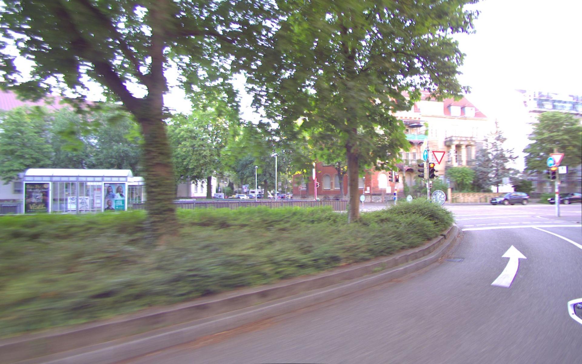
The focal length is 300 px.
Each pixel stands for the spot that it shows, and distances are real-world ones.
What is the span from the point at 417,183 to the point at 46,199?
4456 cm

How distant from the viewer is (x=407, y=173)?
48405 millimetres

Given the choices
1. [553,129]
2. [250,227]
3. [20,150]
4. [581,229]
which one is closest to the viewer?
[250,227]

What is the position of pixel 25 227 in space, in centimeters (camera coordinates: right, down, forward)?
(-599, 92, 666)

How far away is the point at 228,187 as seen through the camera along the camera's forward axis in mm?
79072

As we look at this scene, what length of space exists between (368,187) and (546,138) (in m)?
24.8

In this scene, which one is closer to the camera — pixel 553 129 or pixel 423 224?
pixel 423 224

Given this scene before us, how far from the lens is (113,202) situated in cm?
1781

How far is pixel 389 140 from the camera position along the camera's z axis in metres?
9.52

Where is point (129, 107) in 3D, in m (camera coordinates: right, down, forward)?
(-3.14, -1.41, 5.73)

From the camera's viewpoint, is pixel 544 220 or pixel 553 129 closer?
pixel 544 220

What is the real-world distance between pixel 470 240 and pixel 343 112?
20.8ft

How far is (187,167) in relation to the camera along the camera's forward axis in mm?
39505

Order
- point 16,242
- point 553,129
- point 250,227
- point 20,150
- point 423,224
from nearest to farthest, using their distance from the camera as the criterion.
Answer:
1. point 16,242
2. point 250,227
3. point 423,224
4. point 20,150
5. point 553,129

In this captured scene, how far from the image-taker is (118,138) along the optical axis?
42.6m

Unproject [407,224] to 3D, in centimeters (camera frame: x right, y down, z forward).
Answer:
(318, 106, 829)

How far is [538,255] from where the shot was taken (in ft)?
23.1

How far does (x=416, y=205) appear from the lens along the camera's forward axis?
34.8 ft

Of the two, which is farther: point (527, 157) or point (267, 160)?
point (527, 157)

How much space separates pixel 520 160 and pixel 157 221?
65524 millimetres

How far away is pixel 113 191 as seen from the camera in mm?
17814

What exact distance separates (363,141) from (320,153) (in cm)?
322

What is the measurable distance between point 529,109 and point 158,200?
6858cm
